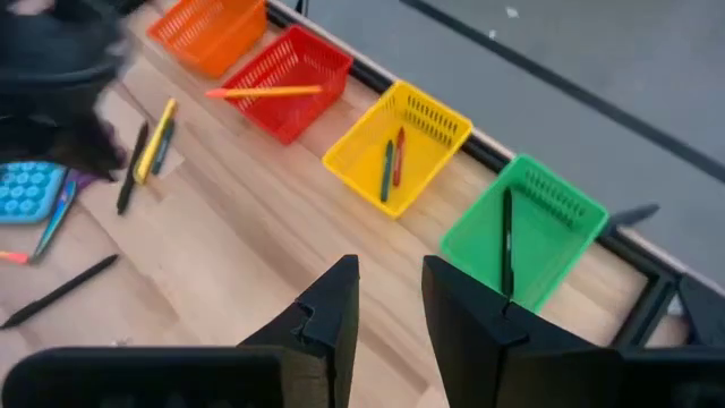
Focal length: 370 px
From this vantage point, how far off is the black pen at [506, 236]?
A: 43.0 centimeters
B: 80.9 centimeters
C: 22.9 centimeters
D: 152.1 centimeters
A: 43.0 centimeters
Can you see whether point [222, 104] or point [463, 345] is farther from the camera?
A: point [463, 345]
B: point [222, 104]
B: point [222, 104]
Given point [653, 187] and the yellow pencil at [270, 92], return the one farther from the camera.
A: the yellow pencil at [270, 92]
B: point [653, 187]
B: point [653, 187]
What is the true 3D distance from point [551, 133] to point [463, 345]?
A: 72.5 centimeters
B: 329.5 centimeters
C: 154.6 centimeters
C: 154.6 centimeters
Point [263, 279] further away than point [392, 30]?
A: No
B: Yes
A: No
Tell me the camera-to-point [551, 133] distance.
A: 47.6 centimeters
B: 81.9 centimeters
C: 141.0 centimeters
C: 141.0 centimeters
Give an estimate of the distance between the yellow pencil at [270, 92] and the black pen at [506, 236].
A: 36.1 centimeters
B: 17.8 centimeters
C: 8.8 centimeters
A: 36.1 centimeters
